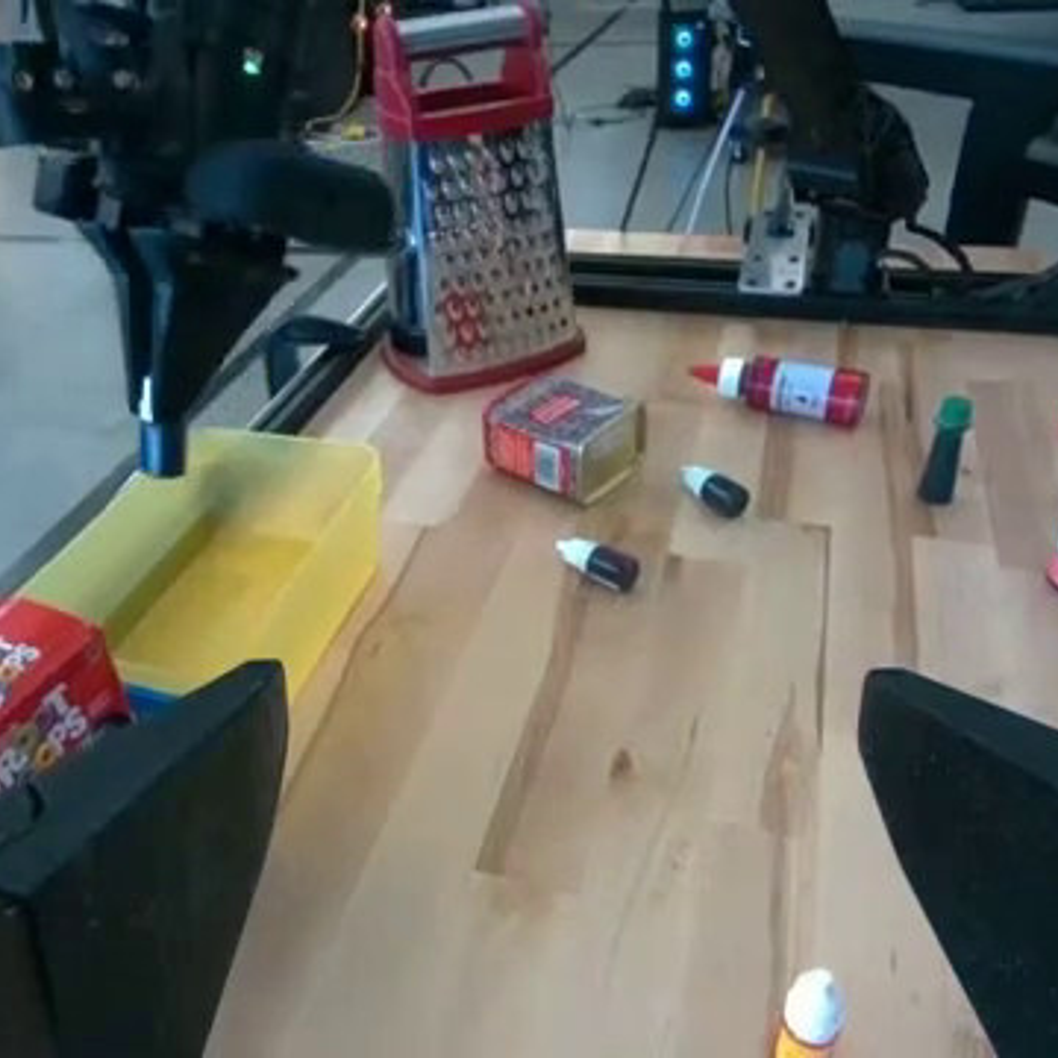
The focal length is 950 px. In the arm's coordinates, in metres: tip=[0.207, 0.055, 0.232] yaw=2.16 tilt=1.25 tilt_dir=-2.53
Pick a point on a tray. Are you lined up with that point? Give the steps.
Tray: pixel (233, 545)
Spot straight below the gripper: below the image
Offset right in the image: about -0.164 m
Offset up in the image: about 0.319 m
Image right, in the arm's axes = (cos(yaw), sin(yaw)) = (cos(2.16), sin(2.16)) = (-0.556, 0.831)
Image up, in the arm's axes = (-sin(yaw), cos(yaw)) = (-0.831, -0.556)
Move = offset right * image right + offset up * image up = -0.164 * (-0.556, 0.831) + 0.319 * (-0.831, -0.556) = (-0.174, -0.314) m
Goal = tip + move = (0.207, 0.055) + (-0.174, -0.314) = (0.033, -0.259) m
Length of the move = sqrt((-0.174)^2 + (-0.314)^2) = 0.359 m
Lined up (within 0.02 m)? 0.359 >= 0.02, so no
